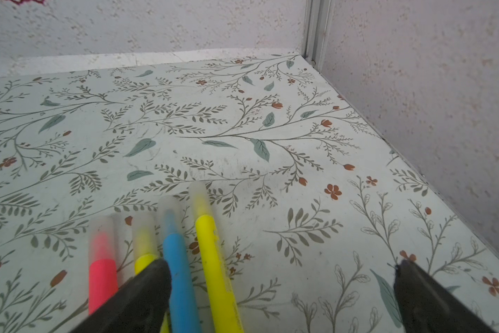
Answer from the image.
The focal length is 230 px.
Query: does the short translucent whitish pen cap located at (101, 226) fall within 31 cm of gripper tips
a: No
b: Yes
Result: b: Yes
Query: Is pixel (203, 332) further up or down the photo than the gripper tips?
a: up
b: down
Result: b: down
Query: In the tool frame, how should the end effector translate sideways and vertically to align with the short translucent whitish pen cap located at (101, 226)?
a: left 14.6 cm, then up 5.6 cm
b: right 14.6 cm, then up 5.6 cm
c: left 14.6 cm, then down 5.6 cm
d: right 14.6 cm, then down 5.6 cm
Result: c: left 14.6 cm, then down 5.6 cm
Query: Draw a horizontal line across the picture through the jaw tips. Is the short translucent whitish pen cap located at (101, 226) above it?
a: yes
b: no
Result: a: yes
